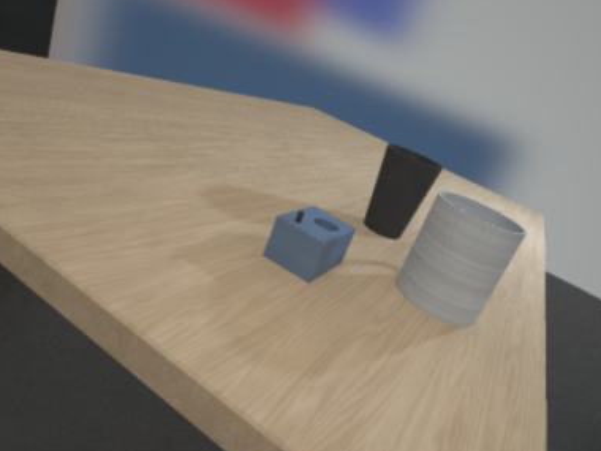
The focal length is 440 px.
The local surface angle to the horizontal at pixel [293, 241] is 90 deg.
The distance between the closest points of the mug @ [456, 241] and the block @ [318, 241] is 6.1 centimetres.
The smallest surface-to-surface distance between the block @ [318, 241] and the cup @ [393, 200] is 13.5 centimetres.
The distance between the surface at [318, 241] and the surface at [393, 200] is 20.9 centimetres.
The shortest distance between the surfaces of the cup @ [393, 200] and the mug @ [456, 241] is 5.2 centimetres.
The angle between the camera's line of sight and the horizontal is 21 deg.
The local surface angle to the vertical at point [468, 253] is 0 deg.
